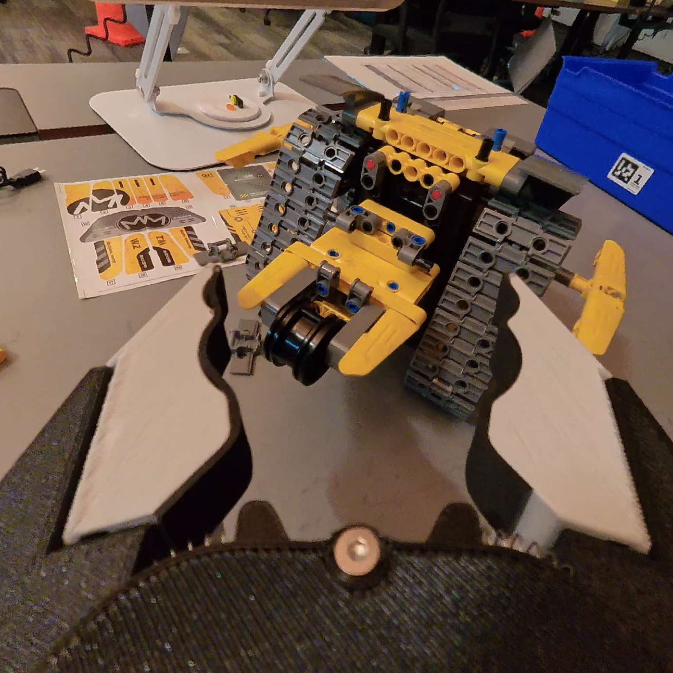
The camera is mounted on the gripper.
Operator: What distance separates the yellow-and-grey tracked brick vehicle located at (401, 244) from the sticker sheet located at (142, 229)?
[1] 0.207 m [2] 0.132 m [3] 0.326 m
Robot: [1] 0.207 m
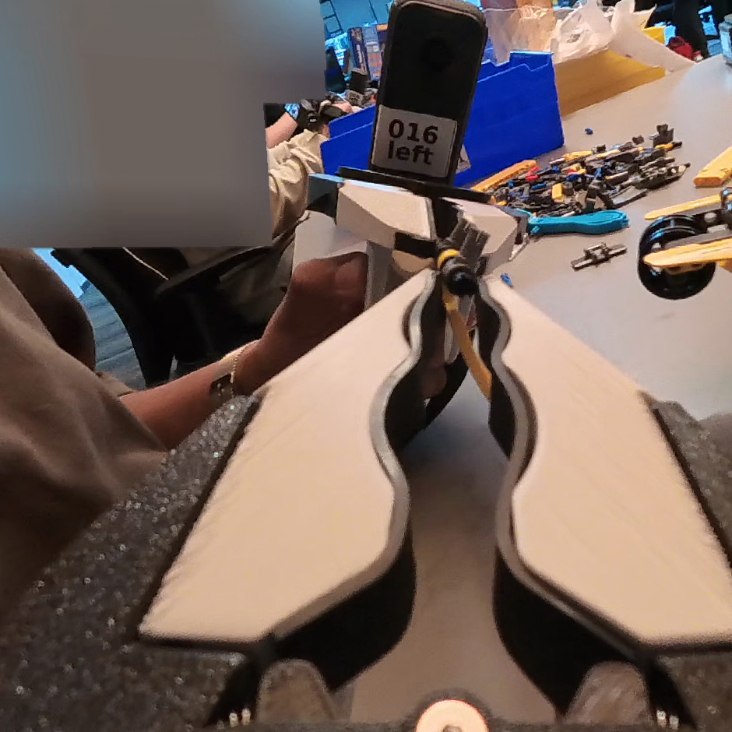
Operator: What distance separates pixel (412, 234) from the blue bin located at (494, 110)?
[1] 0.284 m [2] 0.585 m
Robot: [2] 0.585 m
